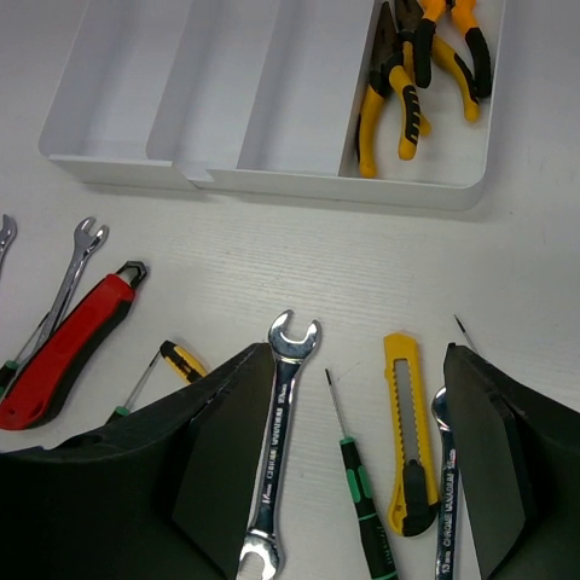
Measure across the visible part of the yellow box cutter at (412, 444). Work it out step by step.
True size: about 12.4 cm
Edge pixels: (410, 337), (414, 535)
Apparent size = sqrt((414 - 410)^2 + (535 - 337)^2) = 198 px
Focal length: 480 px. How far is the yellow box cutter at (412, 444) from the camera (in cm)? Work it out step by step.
Distance = focal length * true size / apparent size = 480 * 12.4 / 198 = 30.1 cm
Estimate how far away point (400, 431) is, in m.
0.310
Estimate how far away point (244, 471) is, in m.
0.116
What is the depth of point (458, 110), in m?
0.367
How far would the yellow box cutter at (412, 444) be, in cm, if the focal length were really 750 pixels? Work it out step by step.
Distance = focal length * true size / apparent size = 750 * 12.4 / 198 = 47.0 cm
